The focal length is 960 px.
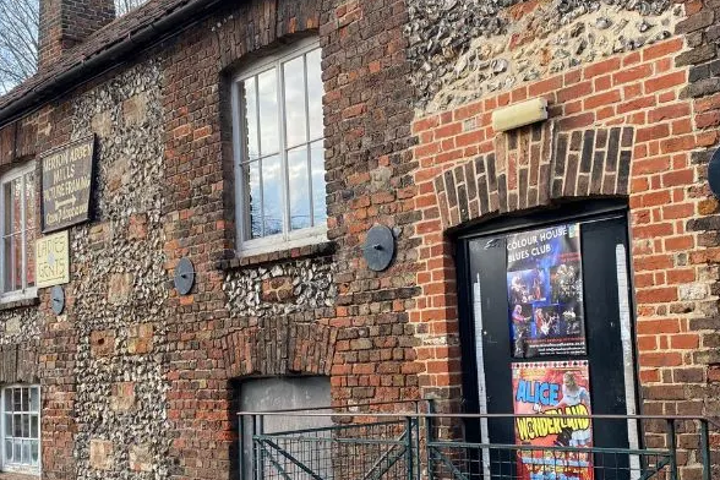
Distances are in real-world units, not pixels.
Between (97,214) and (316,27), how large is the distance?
3.55 m

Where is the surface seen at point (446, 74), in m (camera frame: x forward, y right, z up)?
(6.11, 0.55, 1.05)

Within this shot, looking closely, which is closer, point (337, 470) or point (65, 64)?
point (337, 470)

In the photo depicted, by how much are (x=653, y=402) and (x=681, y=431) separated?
0.67 feet

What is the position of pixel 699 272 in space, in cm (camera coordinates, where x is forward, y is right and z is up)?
(471, 169, -16)

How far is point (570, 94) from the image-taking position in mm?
5381

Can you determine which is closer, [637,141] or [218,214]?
[637,141]

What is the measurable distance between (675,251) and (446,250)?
62.8 inches

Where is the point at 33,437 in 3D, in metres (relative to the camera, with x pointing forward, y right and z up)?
(11.20, -3.74, -2.27)

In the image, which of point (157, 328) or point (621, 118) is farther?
point (157, 328)

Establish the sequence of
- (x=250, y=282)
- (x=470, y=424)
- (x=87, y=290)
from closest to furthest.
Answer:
(x=470, y=424) → (x=250, y=282) → (x=87, y=290)

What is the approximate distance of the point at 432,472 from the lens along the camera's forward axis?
18.2ft

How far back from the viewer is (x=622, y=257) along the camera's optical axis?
17.1 ft

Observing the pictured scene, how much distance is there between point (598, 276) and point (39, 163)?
7.24 m

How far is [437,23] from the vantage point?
619 cm

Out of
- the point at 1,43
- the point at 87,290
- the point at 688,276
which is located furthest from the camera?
the point at 1,43

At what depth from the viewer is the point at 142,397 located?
875 centimetres

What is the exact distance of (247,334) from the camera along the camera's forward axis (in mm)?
7536

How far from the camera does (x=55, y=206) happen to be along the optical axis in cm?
1021

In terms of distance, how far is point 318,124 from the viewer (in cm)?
734

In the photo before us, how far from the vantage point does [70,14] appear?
13027 millimetres

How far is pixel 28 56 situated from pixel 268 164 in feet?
52.6

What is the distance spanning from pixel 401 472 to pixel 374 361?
31.3 inches
